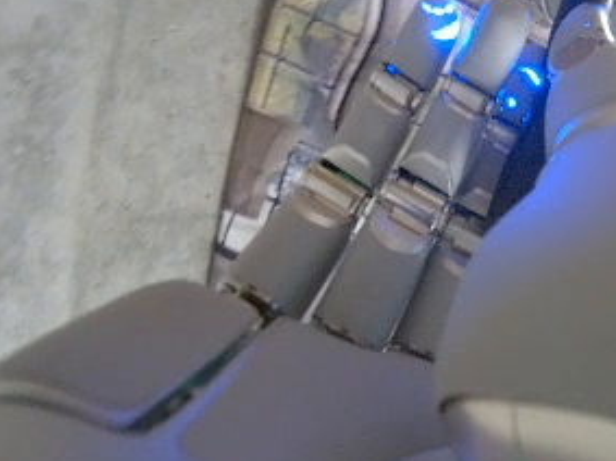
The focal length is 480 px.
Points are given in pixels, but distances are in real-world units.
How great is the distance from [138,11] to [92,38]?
5.8cm

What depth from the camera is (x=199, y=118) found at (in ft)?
2.171

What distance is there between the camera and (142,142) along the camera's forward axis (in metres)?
0.595

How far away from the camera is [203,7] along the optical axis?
623mm

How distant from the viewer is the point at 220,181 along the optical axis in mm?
732

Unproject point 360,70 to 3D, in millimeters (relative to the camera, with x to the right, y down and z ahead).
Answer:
(67, -181, 605)

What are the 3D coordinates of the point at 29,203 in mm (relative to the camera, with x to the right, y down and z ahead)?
(-221, -21, 502)

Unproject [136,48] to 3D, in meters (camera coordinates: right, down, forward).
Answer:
(-0.157, -0.165, 0.555)

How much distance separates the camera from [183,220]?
2.252ft

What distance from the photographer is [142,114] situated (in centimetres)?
58.6

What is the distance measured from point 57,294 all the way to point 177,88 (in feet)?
0.761

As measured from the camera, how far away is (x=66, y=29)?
490mm

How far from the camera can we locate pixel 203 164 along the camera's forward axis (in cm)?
69.0

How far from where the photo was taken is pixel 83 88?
20.38 inches

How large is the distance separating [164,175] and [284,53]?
203 millimetres
